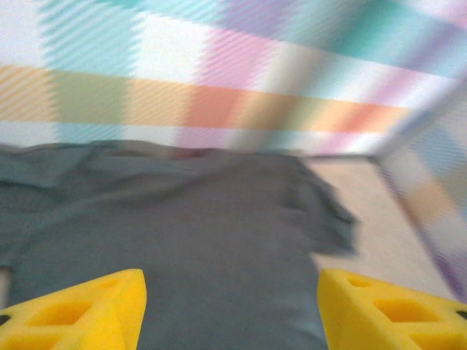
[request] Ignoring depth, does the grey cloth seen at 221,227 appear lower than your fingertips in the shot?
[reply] nope
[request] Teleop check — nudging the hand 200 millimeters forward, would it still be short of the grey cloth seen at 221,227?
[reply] yep
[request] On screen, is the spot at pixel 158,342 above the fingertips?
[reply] nope
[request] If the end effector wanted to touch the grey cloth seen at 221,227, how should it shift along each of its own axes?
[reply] 1.3 centimeters to the left, 21.6 centimeters down, 32.5 centimeters forward
